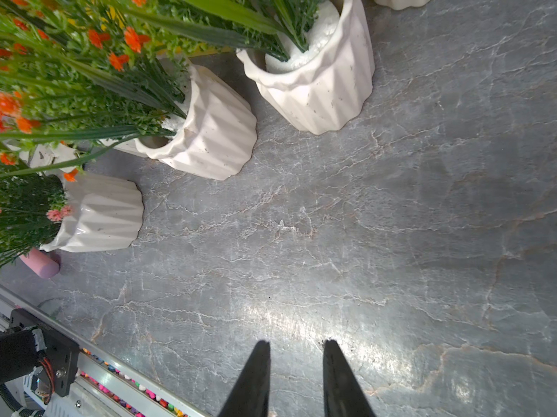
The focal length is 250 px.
(1) Along the approach axis only, how far from the fingertips to the long green leaf at [251, 19]? No need to be exact.
Solution: approximately 91 millimeters
(2) Give the two-axis move, ignoring depth, that centers the gripper on the long green leaf at [251, 19]. No need to be exact.
Solution: left: 23 millimeters / up: 115 millimeters
(3) The white pot at [103, 225], relative to the gripper: left side or right side?
Solution: left
(4) If we only count the gripper's forward direction, how far is the white pot at [103, 225] from the fingertips? No need to be exact.
Solution: approximately 183 millimeters
